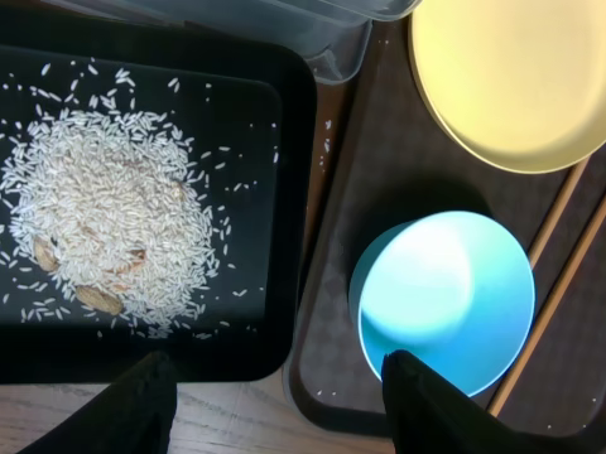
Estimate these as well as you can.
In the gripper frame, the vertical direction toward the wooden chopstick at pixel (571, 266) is down.
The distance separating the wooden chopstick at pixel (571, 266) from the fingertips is 32.0 cm.
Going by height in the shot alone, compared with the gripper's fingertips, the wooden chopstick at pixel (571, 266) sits higher.
